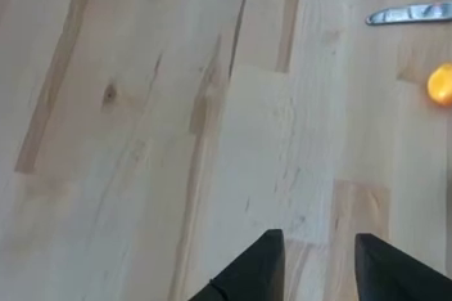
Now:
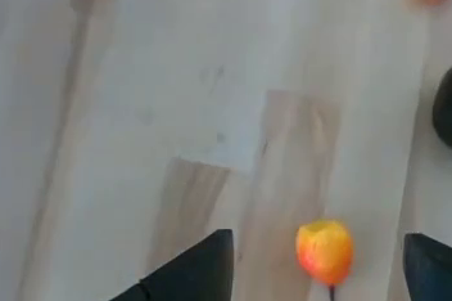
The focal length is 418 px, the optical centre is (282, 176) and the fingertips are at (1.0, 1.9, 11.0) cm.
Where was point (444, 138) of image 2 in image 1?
out of view
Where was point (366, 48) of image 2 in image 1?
[402, 146]
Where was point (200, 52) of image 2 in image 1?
[282, 156]
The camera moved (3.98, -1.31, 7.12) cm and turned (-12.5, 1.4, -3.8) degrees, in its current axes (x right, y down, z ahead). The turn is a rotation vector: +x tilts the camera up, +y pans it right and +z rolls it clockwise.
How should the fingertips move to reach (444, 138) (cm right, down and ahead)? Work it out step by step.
Match in image 1: out of view, so can't triangulate
Estimated depth ≈ 22.2 cm
Right of the camera = (x - centre x) × depth / focal length = (444 - 282) × 22.2 / 418 = 8.6 cm
Down from the camera = (y - centre y) × depth / focal length = (138 - 176) × 22.2 / 418 = -2.0 cm
From the fingertips = (right, down, depth) - fingertips = (8.6, -2.0, 22.2) - (1.0, 1.9, 11.0) = (7.6, -3.9, 11.2) cm
Between the fingers? no
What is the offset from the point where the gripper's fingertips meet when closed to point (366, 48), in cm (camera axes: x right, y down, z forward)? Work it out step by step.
Match in image 1: (402, 146)
Lens distortion: small
Corrected for the turn = (402, 146) rotated by (12.5, -1.4, 3.8) degrees = (400, 60)
Shift in x = 400 - 366 = 34 px
Pixels from centre = 400 - 282 = 118 px
Depth = (focal length × move right - pixels from centre × move ahead) / shift = (418 × 3.98 - 118 × 7.12) / 34 = (1663.64 - 840.16) / 34 = 823.48 / 34 = 24.2 cm
Right of the camera = (x - centre x) × depth / focal length = (366 - 282) × 24.2 / 418 = 4.9 cm
Down from the camera = (y - centre y) × depth / focal length = (48 - 176) × 24.2 / 418 = -7.4 cm
From the fingertips = (right, down, depth) - fingertips = (4.9, -7.4, 24.2) - (1.0, 1.9, 11.0) = (3.9, -9.3, 13.2) cm
Between the fingers? no
